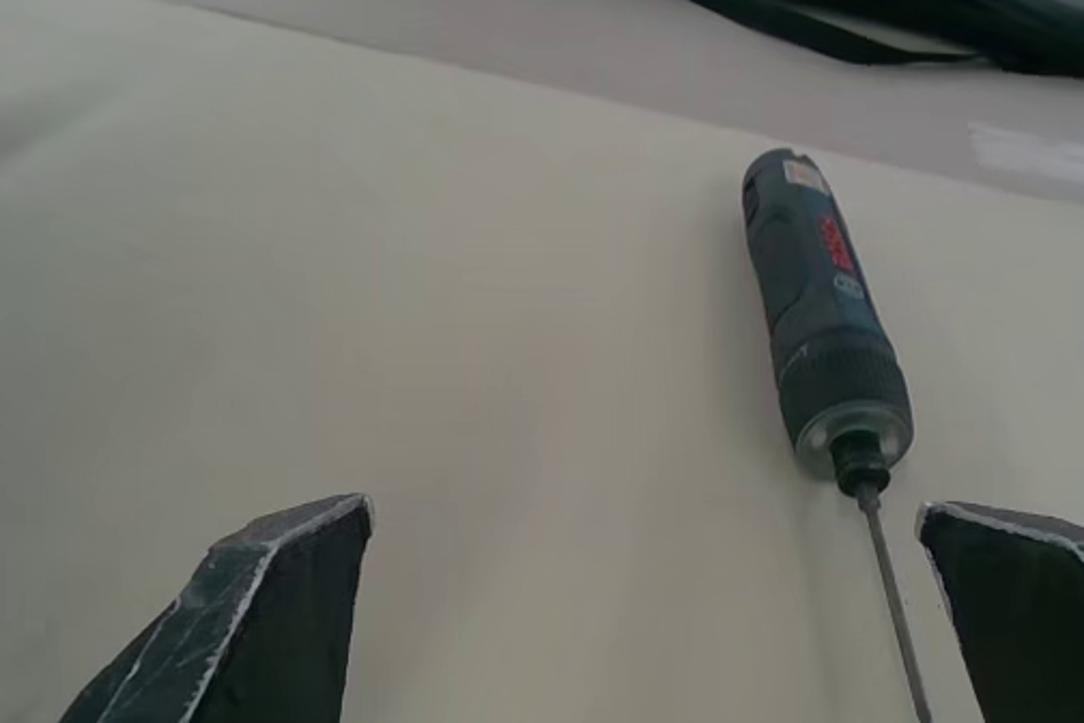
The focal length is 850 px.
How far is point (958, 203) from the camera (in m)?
0.416
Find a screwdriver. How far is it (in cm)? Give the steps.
Position in the image: (822, 315)
Edge pixels: (799, 460), (912, 432)
Apparent size = √((912 - 799)² + (460 - 432)²) = 116 px
Real size ≈ 3.4 cm
Depth = focal length · real size / apparent size = 850 · 3.4 / 116 = 24.9 cm
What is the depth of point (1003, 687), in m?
0.088
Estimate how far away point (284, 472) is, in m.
0.243
